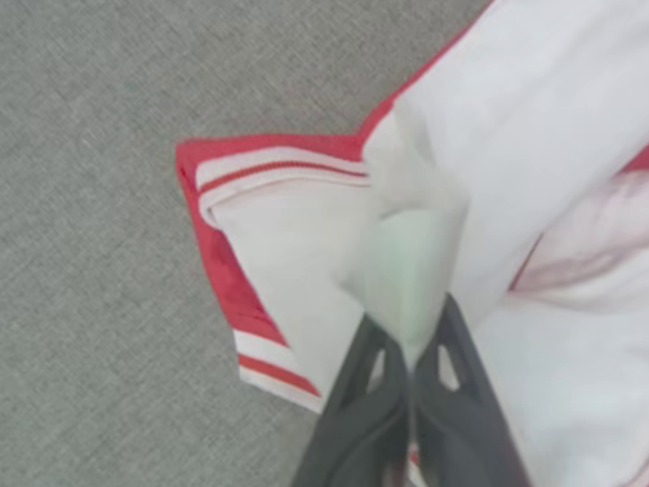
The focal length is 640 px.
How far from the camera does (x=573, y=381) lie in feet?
0.600

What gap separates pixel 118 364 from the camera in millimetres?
219

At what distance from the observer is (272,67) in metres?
0.227

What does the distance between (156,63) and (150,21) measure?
0.056 feet

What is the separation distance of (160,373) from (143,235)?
0.046m

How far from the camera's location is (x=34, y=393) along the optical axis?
0.732 feet

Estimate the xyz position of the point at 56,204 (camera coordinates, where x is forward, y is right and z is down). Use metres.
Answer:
(0.234, -0.089, -0.013)

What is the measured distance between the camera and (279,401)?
0.207m

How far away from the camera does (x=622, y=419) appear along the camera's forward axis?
17.9 cm

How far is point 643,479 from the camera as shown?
0.177 metres

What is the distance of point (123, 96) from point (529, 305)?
157 mm

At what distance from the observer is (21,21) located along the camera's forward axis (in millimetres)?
253

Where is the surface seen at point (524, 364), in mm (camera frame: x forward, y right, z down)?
(186, 61, 37)

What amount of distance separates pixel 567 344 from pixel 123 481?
147 millimetres

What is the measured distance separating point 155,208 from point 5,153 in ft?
0.195

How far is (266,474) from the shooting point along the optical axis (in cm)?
20.4

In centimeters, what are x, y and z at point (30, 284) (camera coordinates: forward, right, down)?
(23.1, -9.6, 1.4)

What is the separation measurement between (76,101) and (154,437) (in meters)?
0.119
